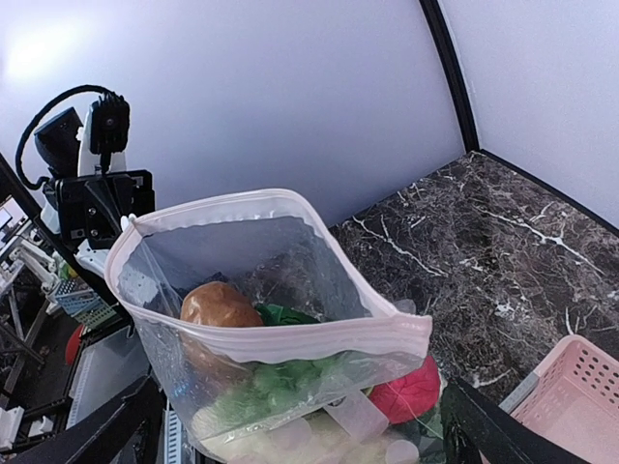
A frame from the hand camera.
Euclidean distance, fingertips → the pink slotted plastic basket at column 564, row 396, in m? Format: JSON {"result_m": 0.372}
